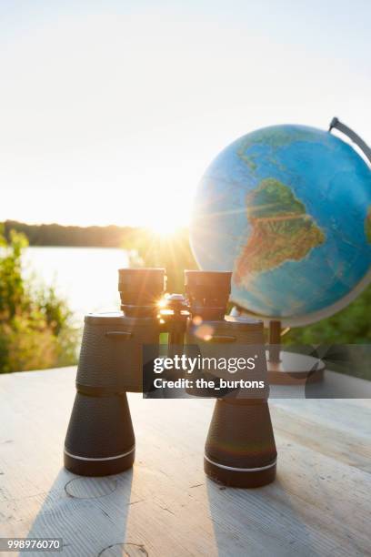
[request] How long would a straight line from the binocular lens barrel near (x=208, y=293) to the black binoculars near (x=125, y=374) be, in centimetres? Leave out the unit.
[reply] 9.9
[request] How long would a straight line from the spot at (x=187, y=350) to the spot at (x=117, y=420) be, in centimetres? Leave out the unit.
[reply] 8.4
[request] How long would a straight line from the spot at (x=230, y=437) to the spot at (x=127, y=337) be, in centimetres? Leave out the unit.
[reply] 11.9
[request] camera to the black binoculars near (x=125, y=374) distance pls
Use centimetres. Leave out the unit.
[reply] 53.2
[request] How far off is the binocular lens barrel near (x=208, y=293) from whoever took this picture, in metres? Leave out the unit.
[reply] 0.537
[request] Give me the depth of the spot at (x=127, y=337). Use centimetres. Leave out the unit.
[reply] 53.3
